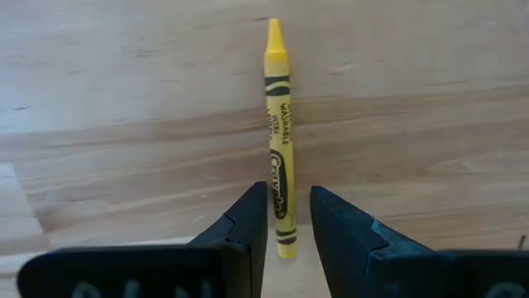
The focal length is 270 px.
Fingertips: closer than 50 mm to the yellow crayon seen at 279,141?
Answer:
yes
